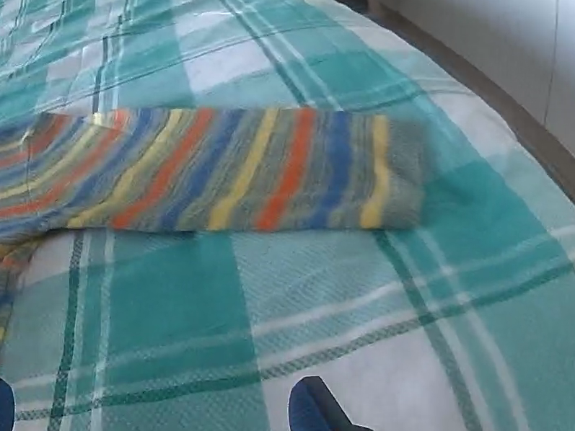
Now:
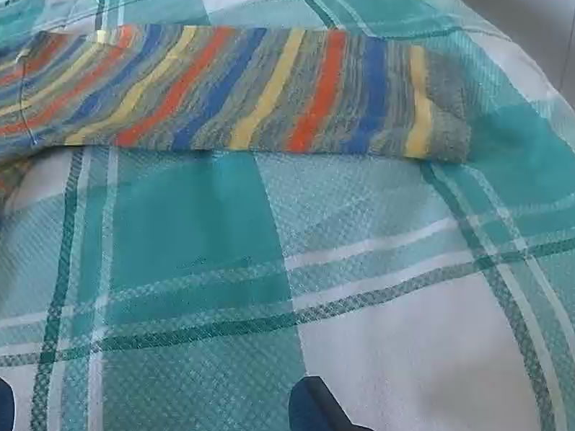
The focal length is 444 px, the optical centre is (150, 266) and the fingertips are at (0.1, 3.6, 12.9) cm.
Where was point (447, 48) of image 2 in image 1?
[409, 113]
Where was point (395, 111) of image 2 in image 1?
[355, 184]
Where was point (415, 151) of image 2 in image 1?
[370, 222]
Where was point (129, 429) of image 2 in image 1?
out of view
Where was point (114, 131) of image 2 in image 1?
[110, 214]
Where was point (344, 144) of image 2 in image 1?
[307, 220]
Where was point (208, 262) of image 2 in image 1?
[189, 331]
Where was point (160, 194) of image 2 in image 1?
[150, 272]
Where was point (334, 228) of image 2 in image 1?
[294, 297]
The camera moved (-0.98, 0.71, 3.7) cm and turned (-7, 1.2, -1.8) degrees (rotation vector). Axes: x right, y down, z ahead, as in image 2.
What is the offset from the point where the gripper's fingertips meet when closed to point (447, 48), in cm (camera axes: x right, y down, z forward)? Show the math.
In image 1: (409, 113)
Lens distortion: too large to triangulate
Estimated depth ~ 20.8 cm
Right of the camera ~ 18.7 cm
Down from the camera ~ -13.8 cm
Offset = (right, down, depth) - fingertips = (18.7, -13.8, 20.8) - (0.1, 3.6, 12.9) = (18.6, -17.4, 7.9) cm
Is that point where the fingertips would close? no
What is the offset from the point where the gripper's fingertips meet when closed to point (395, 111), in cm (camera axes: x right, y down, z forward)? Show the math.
In image 1: (355, 184)
Lens distortion: too large to triangulate
Estimated depth ~ 19.1 cm
Right of the camera ~ 12.5 cm
Down from the camera ~ -7.9 cm
Offset = (right, down, depth) - fingertips = (12.5, -7.9, 19.1) - (0.1, 3.6, 12.9) = (12.4, -11.5, 6.2) cm
Is that point where the fingertips would close? no
